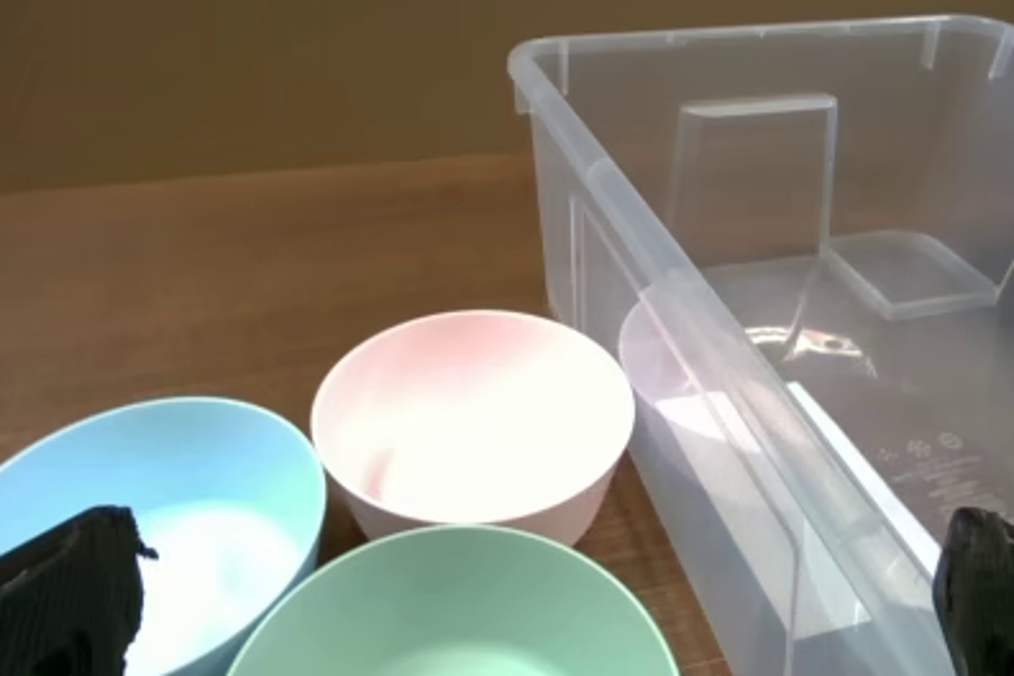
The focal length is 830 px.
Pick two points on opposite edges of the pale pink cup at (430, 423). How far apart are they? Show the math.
Actual size ≈ 11.6 cm
Endpoints: (313, 419), (630, 431)
Size in the image = √((630 − 313)² + (431 − 419)²) = 317 px
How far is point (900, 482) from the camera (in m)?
0.335
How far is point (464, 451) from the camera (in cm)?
34.7
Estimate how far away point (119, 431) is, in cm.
30.2
